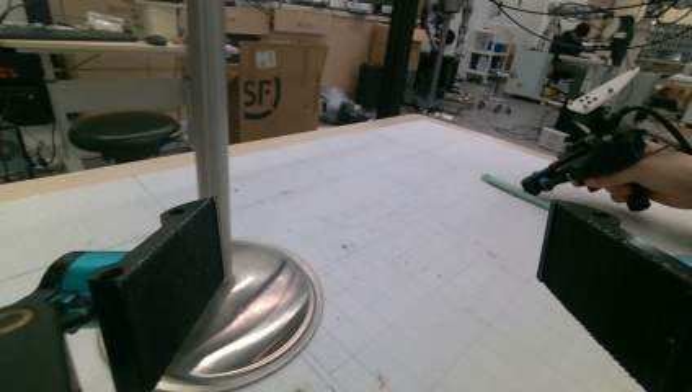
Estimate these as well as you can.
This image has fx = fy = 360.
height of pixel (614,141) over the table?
Pixel (614,141) is 10.0 cm above the table.
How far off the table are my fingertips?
To bring its tips level with the table, the hand must descend 13.8 cm.
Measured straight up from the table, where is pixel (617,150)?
Measured up from the table, pixel (617,150) is at 9.2 cm.
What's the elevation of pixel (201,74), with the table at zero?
Measured up from the table, pixel (201,74) is at 15.9 cm.
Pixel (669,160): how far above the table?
Pixel (669,160) is 9.1 cm above the table.
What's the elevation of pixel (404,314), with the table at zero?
Pixel (404,314) is 0.0 cm above the table.
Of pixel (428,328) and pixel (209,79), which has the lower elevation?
Of pixel (428,328) and pixel (209,79), pixel (428,328) is lower.
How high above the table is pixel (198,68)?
Relative to the table, the height of pixel (198,68) is 16.2 cm.
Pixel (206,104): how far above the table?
Measured up from the table, pixel (206,104) is at 14.4 cm.
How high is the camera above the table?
The camera is 19.5 cm above the table.
